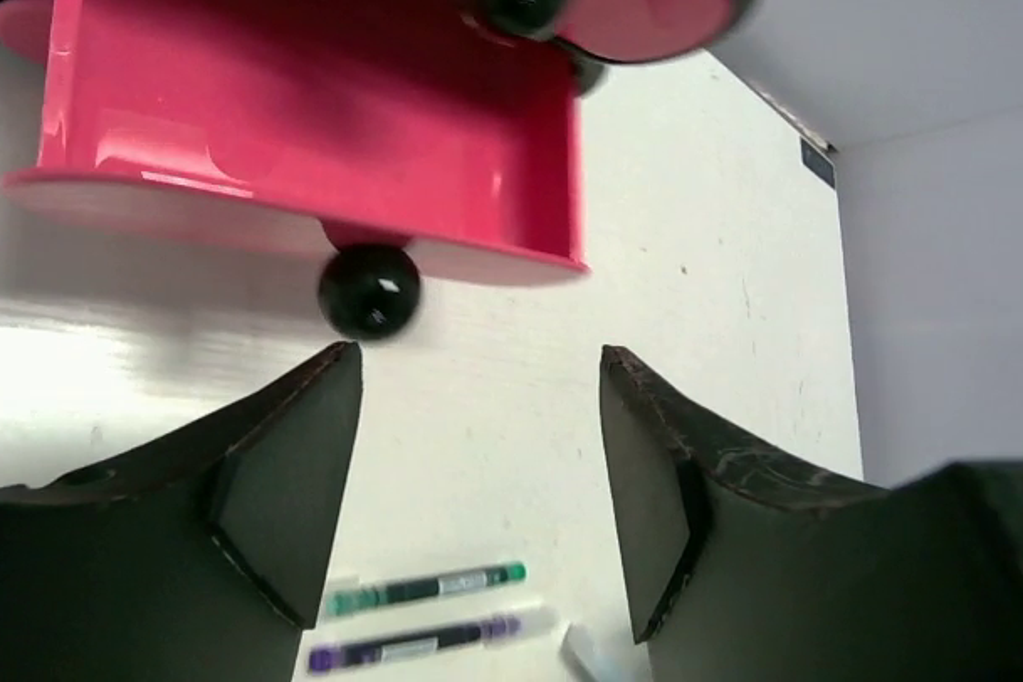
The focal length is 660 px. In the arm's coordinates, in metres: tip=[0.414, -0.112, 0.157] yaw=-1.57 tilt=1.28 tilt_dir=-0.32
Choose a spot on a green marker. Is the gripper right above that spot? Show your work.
Green marker: pixel (464, 582)
Spot straight below the gripper: (207, 396)
Gap right in the image ≈ 0.130 m
Gap up in the image ≈ -0.079 m
Image right, in the arm's axes = (cos(yaw), sin(yaw)) = (cos(-1.57), sin(-1.57)) = (0.001, -1.000)
Image up, in the arm's axes = (-sin(yaw), cos(yaw)) = (1.000, 0.001)
Move = gap right * image right + gap up * image up = 0.130 * (0.001, -1.000) + (-0.079) * (1.000, 0.001) = (-0.079, -0.130) m
Goal = tip + move = (0.414, -0.112) + (-0.079, -0.130) = (0.335, -0.242) m
Length of the move = sqrt((-0.079)^2 + (-0.130)^2) = 0.152 m
Lined up (within 0.02 m)? 0.152 >= 0.02, so no
